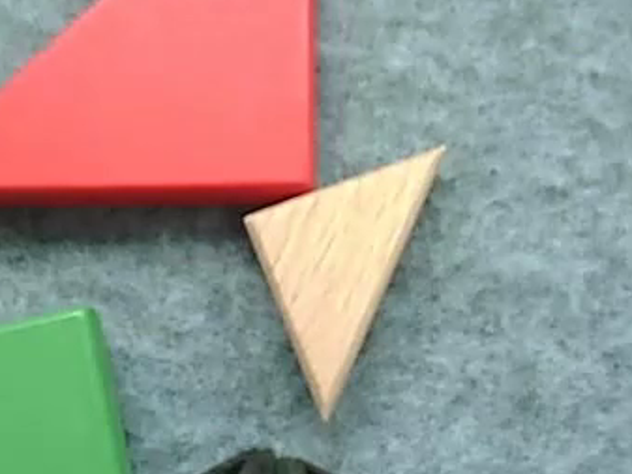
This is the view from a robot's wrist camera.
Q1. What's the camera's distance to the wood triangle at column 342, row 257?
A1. About 13.1 centimetres from the camera.

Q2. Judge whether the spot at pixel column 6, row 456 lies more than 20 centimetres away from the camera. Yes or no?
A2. No

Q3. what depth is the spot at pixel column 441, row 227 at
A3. Roughly 14.3 centimetres.

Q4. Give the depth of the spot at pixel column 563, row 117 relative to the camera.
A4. Somewhere near 14.8 centimetres.

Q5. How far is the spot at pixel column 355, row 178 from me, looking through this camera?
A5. Approximately 14.5 centimetres.

